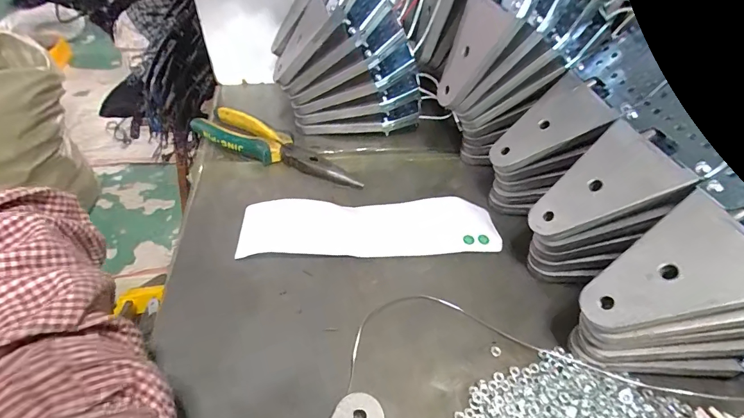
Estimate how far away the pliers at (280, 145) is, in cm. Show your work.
Edges: (198, 117), (363, 188)
True size parallel to the image plane ≈ 18.5 cm
Size in pixels = √((363 − 198)² + (188 − 117)²) = 180 px
Focal length ≈ 390 px
Depth = focal length × true size / size in pixels = 390 × 18.5 / 180 = 40.1 cm
